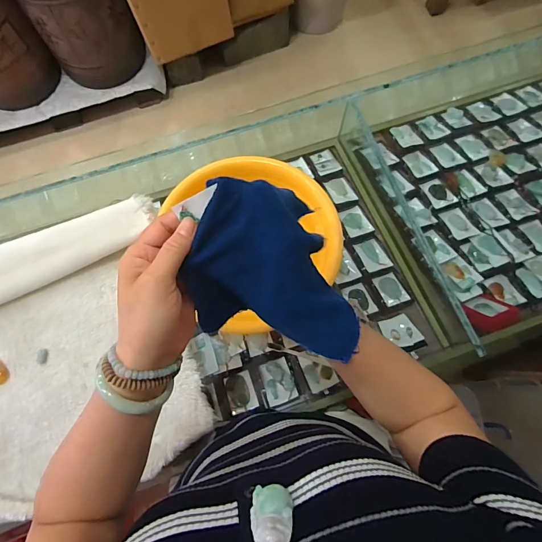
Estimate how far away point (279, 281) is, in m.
0.294
